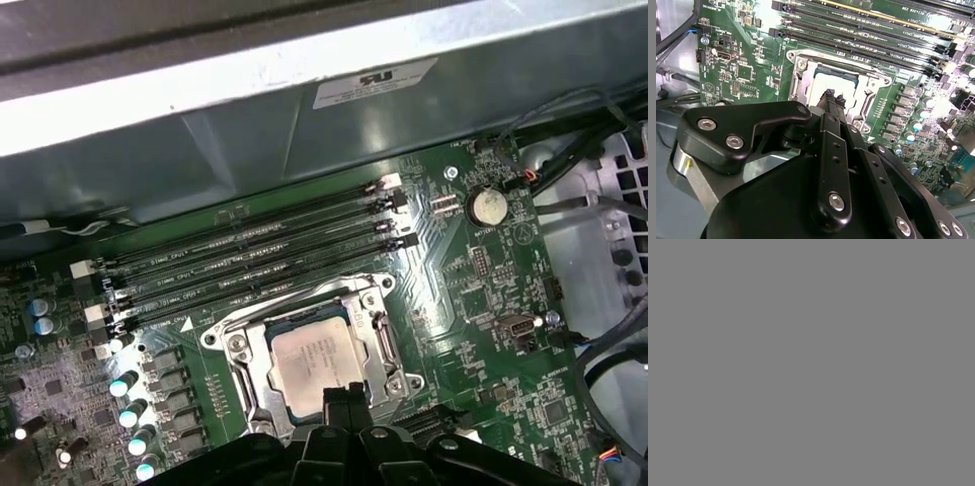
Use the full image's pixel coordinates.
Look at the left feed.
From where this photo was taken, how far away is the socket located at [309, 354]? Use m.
Depth: 0.198 metres.
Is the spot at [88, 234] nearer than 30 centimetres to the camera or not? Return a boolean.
True
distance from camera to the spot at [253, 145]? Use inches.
Somewhere near 4.8 inches.
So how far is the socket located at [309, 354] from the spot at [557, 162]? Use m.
It's about 0.183 metres.
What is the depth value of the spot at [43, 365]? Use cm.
About 18.7 centimetres.
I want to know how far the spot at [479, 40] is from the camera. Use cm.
The camera is 6.2 centimetres from the spot at [479, 40].
